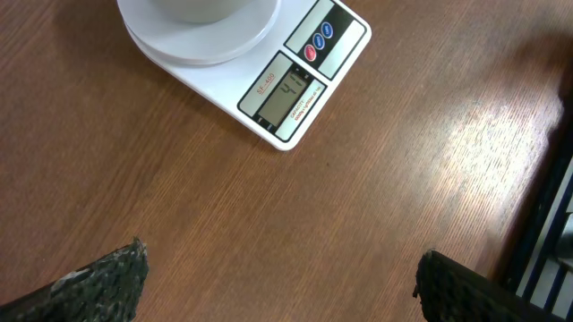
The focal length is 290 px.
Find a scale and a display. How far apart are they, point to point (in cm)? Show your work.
Scale: at (265, 61), depth ≈ 26.3 cm
Display: at (287, 93), depth ≈ 26.4 cm
Difference in the image plane ≈ 3.6 cm
Depth difference = 26.4 - 26.3 = 0.1 cm
Distance = √(difference in the image plane² + depth difference²) = √(3.6² + 0.1²) = 3.6 cm
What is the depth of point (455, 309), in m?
0.080
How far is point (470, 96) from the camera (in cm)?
29.6
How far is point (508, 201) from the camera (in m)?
0.282
